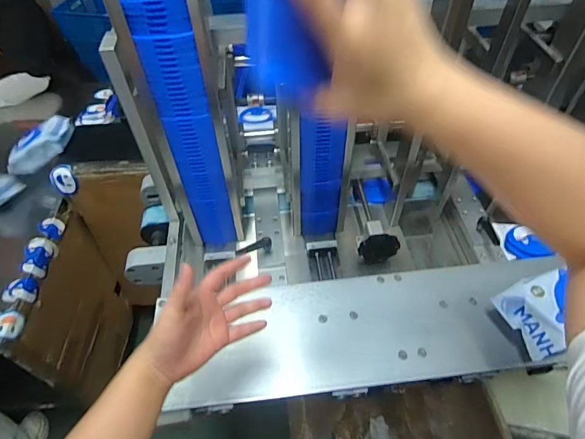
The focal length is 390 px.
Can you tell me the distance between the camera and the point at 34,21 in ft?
4.664

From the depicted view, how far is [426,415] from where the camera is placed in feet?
4.347

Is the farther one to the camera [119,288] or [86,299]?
[119,288]

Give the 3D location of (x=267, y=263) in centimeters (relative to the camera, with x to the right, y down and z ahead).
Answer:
(-4.4, 7.8, 69.2)

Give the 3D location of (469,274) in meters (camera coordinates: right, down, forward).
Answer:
(0.308, 0.097, 0.681)

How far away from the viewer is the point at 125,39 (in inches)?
18.19

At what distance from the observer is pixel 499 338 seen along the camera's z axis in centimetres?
58.6

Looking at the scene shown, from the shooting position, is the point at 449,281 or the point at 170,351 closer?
the point at 170,351

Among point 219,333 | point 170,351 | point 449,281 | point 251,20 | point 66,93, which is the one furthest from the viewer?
point 66,93

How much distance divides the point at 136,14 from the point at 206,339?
1.225ft

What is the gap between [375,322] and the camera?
61.8 cm

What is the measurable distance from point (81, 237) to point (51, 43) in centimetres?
83.9

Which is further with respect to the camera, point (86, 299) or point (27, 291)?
point (86, 299)

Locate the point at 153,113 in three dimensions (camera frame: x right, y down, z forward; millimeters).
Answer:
(-194, -148, 549)

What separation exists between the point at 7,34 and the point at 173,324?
1.543 metres

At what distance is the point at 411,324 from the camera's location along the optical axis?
2.014 feet

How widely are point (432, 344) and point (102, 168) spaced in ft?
3.027

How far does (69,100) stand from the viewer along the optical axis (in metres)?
1.581

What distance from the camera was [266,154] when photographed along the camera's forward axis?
0.846 metres

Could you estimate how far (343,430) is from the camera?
52.18 inches

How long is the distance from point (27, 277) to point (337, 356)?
0.799 metres

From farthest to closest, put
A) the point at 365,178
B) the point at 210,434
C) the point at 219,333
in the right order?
the point at 210,434 > the point at 365,178 > the point at 219,333

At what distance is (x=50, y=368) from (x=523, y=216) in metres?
1.137
